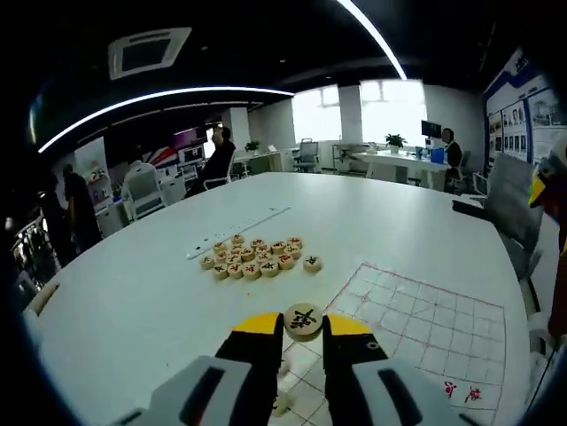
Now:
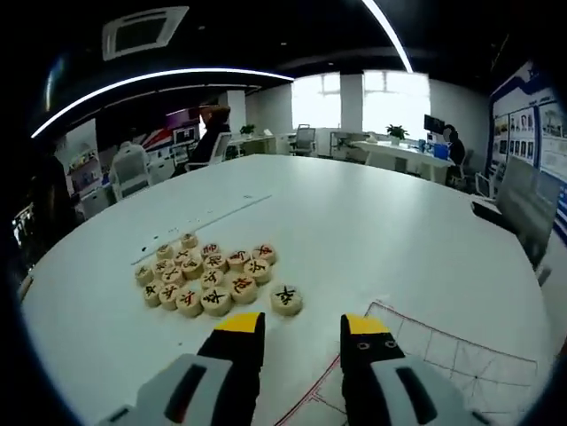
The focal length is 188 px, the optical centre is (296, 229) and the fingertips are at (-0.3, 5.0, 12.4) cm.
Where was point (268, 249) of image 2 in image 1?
[299, 239]
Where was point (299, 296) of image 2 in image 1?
[324, 271]
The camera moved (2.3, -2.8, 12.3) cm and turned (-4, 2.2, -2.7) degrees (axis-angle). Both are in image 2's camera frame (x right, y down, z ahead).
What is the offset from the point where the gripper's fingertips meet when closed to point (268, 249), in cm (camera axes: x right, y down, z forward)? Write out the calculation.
Match in image 1: (299, 239)
Lens distortion: small
Corrected for the turn = (299, 239) rotated by (4, -2.2, 2.7) degrees = (292, 226)
Disparity in x = 292 - 268 = 24 px
Pixels from centre = 292 - 296 = -4 px
Depth = (focal length * move right - pixels from centre * move ahead) / disparity = (188 * 2.3 - (-4) * 12.3) / 24 = (432.4 - (-49.2)) / 24 = 481.6 / 24 = 20.1 cm
Right of the camera = (x - centre x) * depth / focal length = (268 - 296) * 20.1 / 188 = -3.0 cm
Down from the camera = (y - centre y) * depth / focal length = (249 - 229) * 20.1 / 188 = 2.1 cm
Offset = (right, down, depth) - fingertips = (-3.0, 2.1, 20.1) - (-0.3, 5.0, 12.4) = (-2.7, -2.9, 7.7) cm
Between the fingers? no
